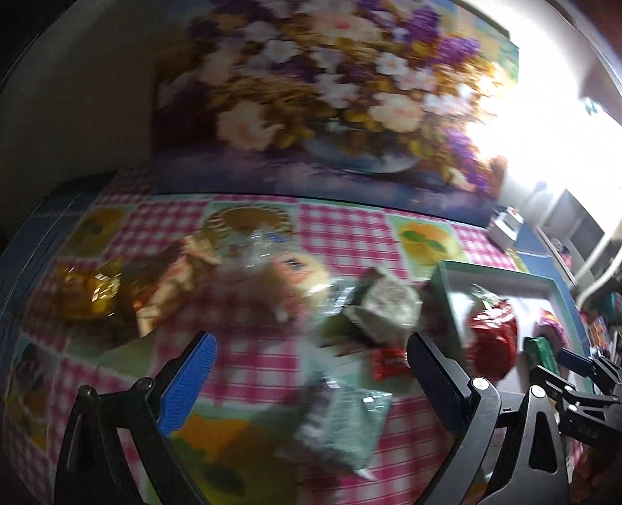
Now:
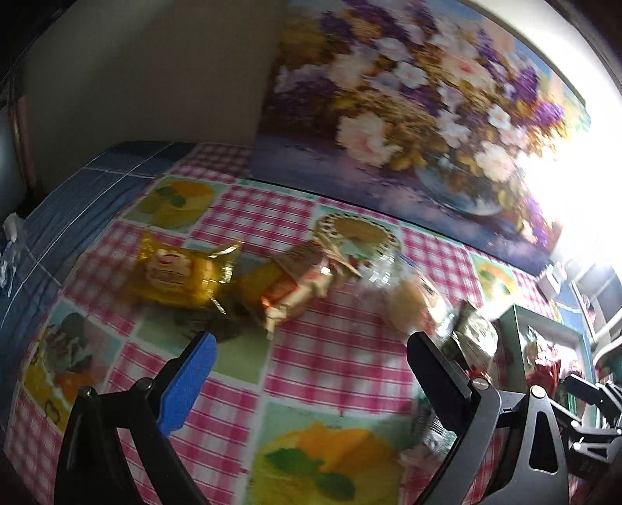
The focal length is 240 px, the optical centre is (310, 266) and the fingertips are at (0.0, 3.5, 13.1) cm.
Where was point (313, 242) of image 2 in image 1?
[178, 241]
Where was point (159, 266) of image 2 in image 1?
[67, 290]
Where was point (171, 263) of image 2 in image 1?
[73, 285]
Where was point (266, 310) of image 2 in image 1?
[138, 311]
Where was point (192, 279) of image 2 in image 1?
[86, 295]
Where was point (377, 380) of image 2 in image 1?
[255, 369]
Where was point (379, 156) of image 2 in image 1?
[262, 140]
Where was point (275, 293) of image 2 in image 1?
[145, 294]
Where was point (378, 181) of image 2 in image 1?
[267, 165]
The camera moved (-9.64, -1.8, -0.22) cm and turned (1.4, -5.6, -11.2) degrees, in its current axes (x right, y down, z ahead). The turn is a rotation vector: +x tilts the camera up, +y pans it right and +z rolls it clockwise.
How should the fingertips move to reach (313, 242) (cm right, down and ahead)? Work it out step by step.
Match in image 1: (178, 241)
Lens distortion: too large to triangulate
Depth by eye ~ 20.7 cm
Right of the camera = (x - centre x) * depth / focal length = (313 - 310) * 20.7 / 240 = 0.3 cm
Down from the camera = (y - centre y) * depth / focal length = (242 - 266) * 20.7 / 240 = -2.1 cm
Offset = (right, down, depth) - fingertips = (0.3, -2.1, 20.7) - (0.0, 3.5, 13.1) = (0.3, -5.6, 7.6) cm
Between the fingers? no
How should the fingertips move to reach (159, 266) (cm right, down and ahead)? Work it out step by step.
Match in image 1: (67, 290)
Lens distortion: too large to triangulate
Depth by eye ~ 15.7 cm
Right of the camera ~ -11.5 cm
Down from the camera ~ 0.0 cm
Offset = (right, down, depth) - fingertips = (-11.5, 0.0, 15.7) - (0.0, 3.5, 13.1) = (-11.5, -3.5, 2.6) cm
Between the fingers? no
